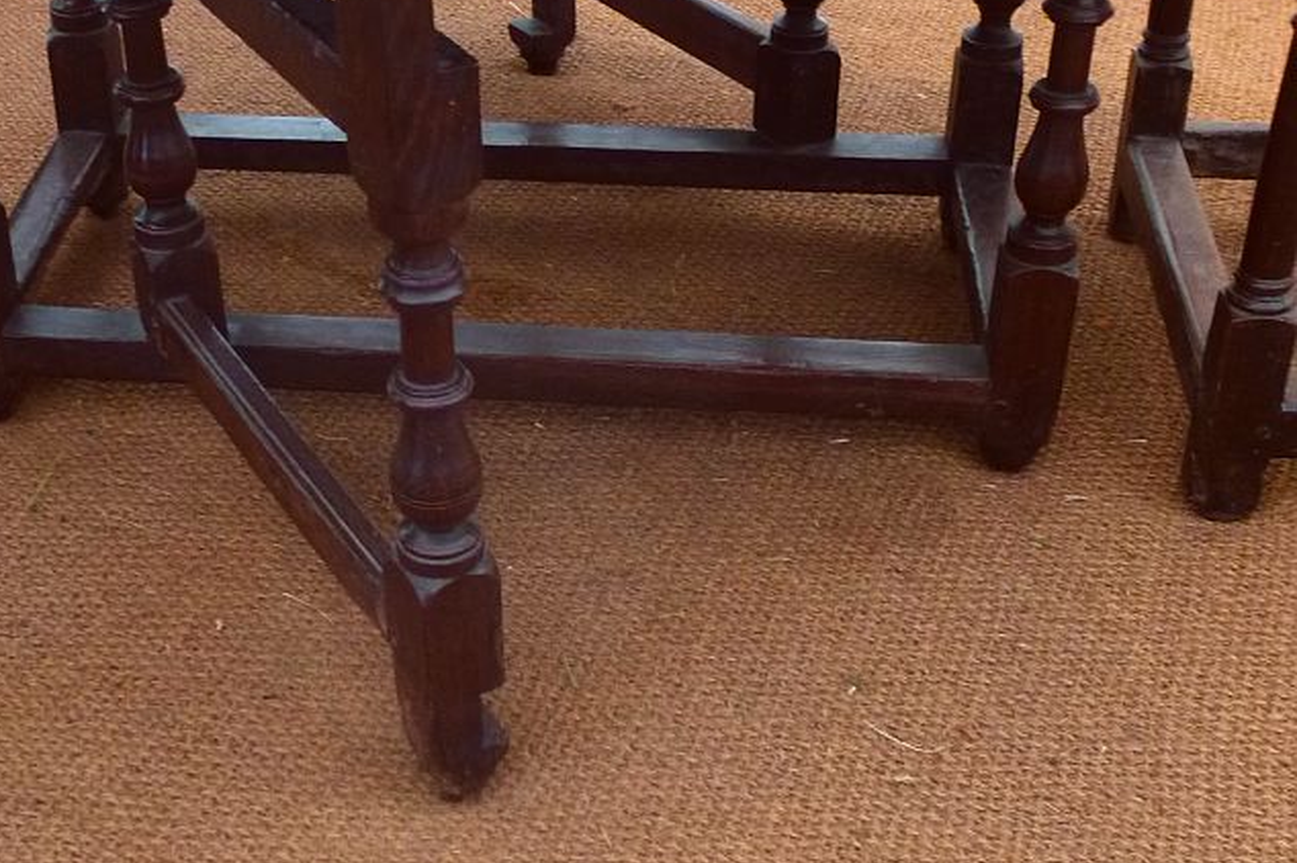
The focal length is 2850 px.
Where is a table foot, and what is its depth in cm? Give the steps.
Location: (449, 667)
Opposite edges: (401, 542), (461, 794)
Apparent span = √((461 − 401)² + (794 − 542)²) = 259 px
Actual span ≈ 20.7 cm
Distance = focal length × actual span / apparent span = 2850 × 20.7 / 259 = 227.8 cm
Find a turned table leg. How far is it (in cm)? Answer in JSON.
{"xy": [420, 291], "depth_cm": 216.3}
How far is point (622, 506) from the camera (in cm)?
264.4
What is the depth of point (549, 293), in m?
2.998
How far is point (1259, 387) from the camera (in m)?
2.545
